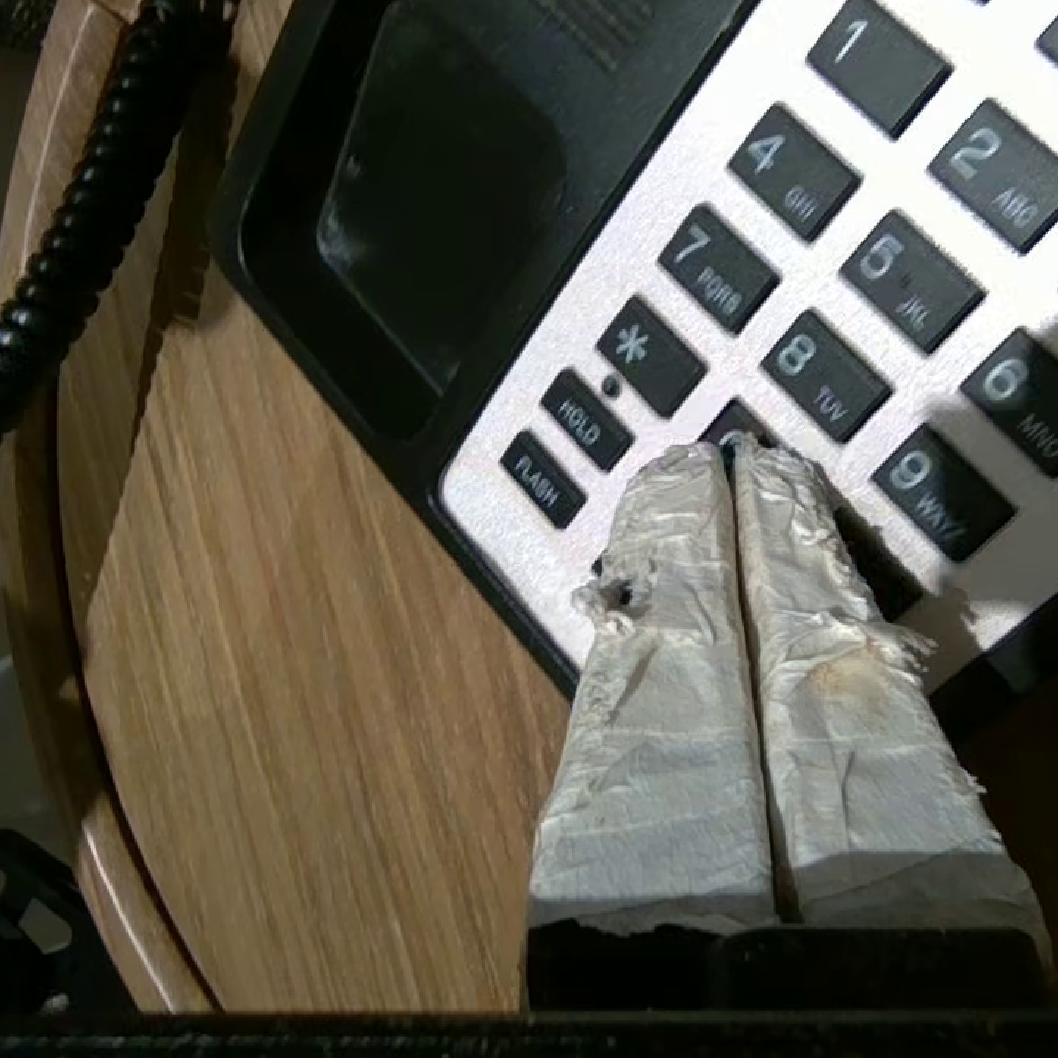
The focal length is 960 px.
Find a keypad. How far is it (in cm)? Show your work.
Pixel: (920, 278)
Opposite edges: (865, 239), (955, 323)
Span in pixels = sqrt((955 - 865)^2 + (323 - 239)^2) = 123 px
Real span: about 1.5 cm
Depth = focal length * real span / span in pixels = 960 * 1.5 / 123 = 11.7 cm
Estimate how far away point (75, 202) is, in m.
0.201
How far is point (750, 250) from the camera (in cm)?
12.0
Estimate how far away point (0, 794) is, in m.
0.510
